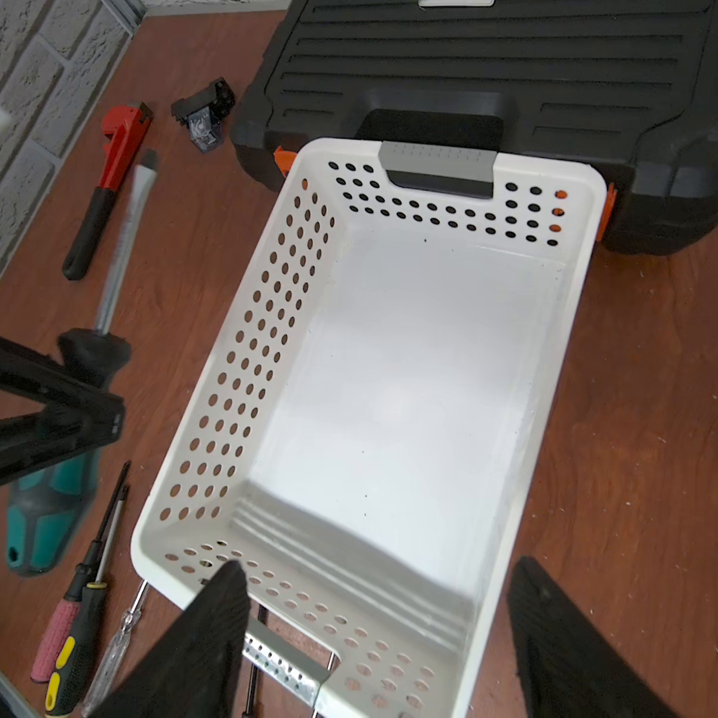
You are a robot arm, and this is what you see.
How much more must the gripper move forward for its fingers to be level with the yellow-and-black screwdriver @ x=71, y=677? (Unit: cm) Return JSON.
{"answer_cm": 11.1}
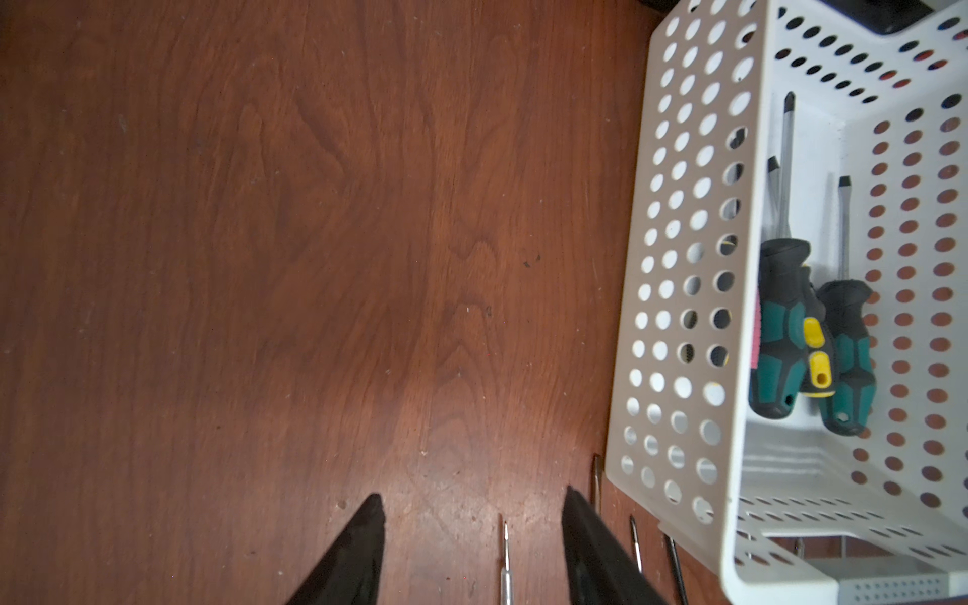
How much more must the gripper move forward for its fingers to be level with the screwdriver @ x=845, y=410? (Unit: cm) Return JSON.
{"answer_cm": 11.2}
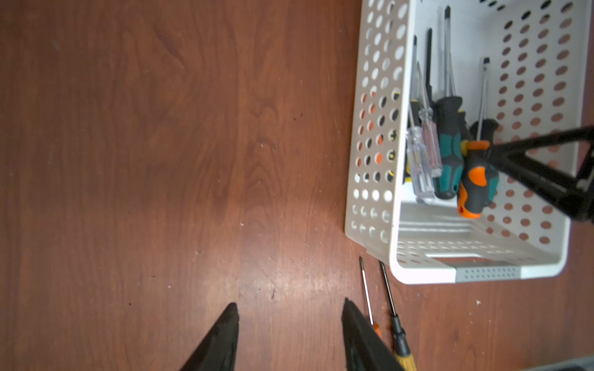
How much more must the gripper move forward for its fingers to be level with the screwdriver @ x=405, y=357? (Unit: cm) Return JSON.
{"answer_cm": 7.2}
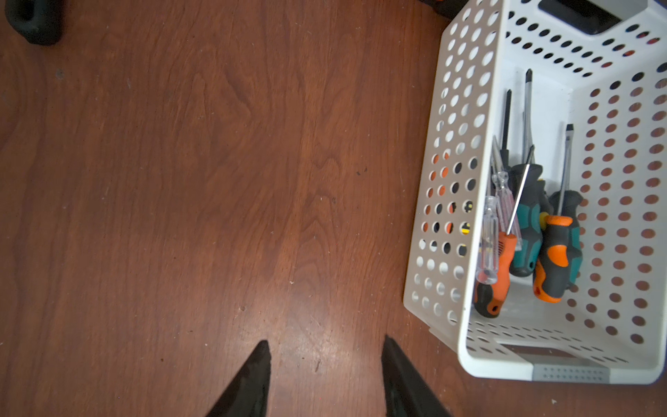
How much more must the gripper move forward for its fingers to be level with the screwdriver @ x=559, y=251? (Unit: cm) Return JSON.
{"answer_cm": 12.4}
